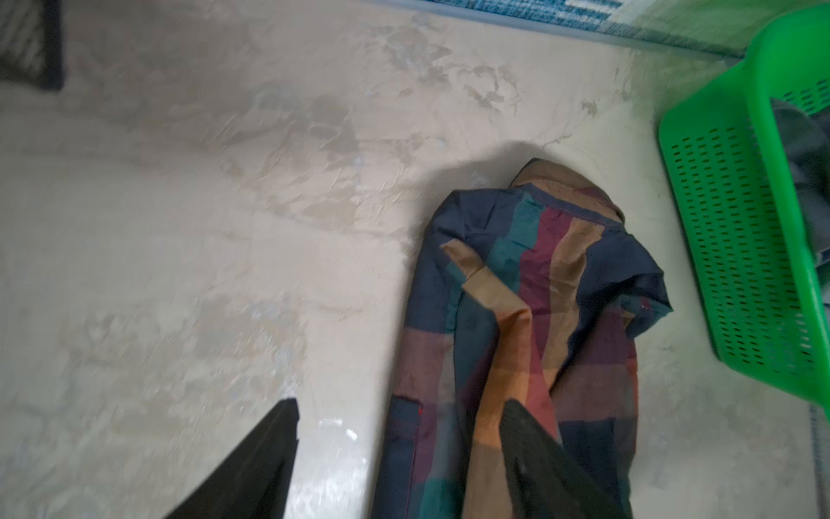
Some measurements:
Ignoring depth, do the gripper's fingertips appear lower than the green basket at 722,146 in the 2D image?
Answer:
Yes.
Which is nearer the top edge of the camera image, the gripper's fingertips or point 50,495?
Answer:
The gripper's fingertips are closer to the top edge than point 50,495.
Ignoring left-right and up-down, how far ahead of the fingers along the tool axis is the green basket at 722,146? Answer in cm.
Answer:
The forward distance from the fingertips along the tool axis to the green basket at 722,146 is 22.6 cm.
